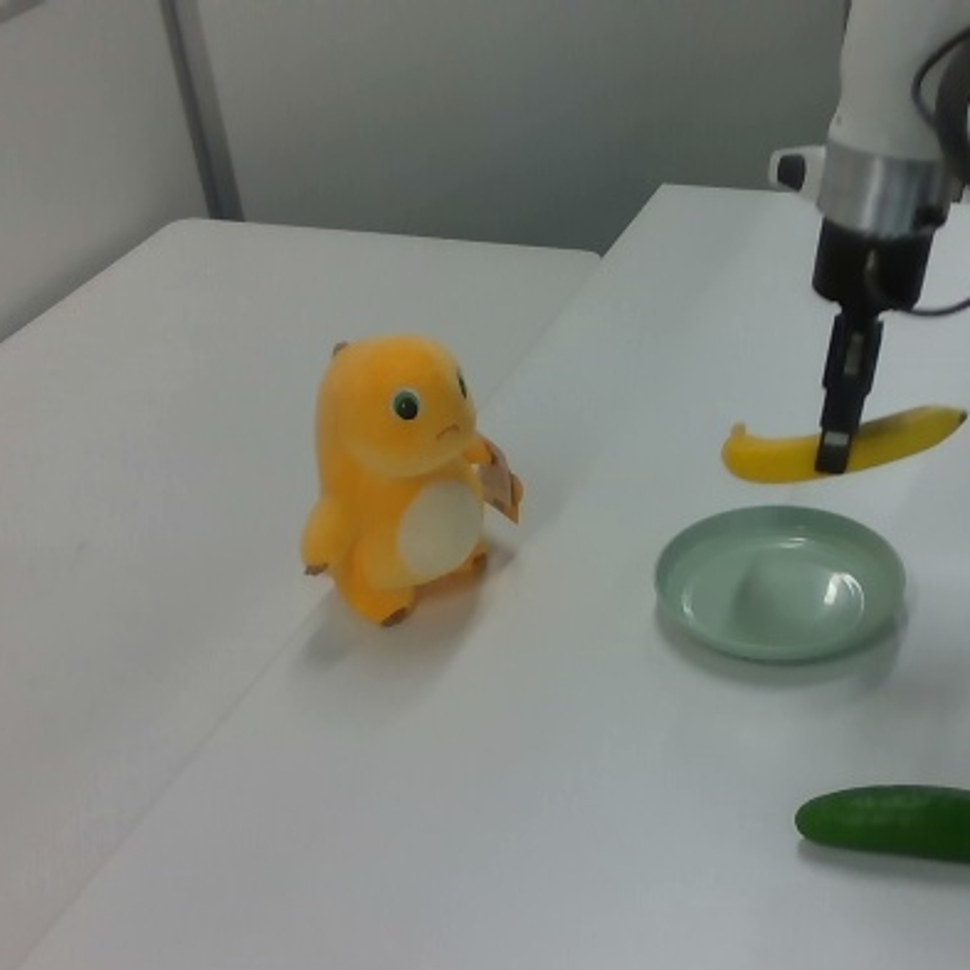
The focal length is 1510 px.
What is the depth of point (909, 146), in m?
0.946
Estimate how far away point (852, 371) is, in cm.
100.3
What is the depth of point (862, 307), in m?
1.007
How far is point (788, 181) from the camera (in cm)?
103.4
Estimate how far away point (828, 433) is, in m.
1.075
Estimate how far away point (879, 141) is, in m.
0.949
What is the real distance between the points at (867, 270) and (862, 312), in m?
0.029
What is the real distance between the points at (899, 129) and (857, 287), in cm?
10.6
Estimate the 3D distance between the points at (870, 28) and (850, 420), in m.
0.256
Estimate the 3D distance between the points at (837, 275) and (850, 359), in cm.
5.6
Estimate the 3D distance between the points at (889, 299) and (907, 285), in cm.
1.5
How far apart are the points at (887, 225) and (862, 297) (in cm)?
5.2
